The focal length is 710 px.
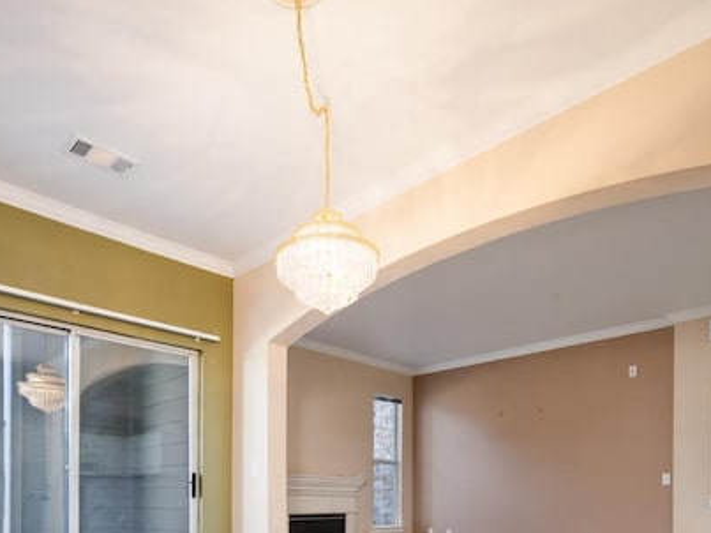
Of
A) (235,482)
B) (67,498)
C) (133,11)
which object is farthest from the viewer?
(235,482)

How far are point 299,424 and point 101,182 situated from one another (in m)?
4.96

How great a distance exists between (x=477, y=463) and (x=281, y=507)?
458cm

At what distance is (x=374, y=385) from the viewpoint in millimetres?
10142

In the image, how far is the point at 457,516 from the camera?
968cm

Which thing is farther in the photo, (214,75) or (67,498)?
(67,498)

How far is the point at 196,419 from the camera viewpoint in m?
5.83

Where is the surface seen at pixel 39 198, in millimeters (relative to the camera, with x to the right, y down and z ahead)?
(-2166, -463, 4884)

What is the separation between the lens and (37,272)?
4866mm

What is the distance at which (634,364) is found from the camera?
826cm

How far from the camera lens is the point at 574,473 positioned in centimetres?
852

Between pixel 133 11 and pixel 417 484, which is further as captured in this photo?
pixel 417 484

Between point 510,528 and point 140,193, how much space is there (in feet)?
21.8

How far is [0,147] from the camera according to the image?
13.8ft

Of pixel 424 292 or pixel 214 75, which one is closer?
pixel 214 75

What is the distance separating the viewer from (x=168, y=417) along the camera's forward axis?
5756mm

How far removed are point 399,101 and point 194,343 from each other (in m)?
3.02

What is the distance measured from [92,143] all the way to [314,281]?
173 cm

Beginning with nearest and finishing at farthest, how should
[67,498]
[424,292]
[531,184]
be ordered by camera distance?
1. [531,184]
2. [67,498]
3. [424,292]

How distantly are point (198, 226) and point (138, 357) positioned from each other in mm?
1165

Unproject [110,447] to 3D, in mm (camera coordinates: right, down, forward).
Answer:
(-1854, 1368, 5296)

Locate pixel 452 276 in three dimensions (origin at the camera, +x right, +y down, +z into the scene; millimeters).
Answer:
(880, 92, 6475)

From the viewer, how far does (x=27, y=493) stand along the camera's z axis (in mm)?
4694
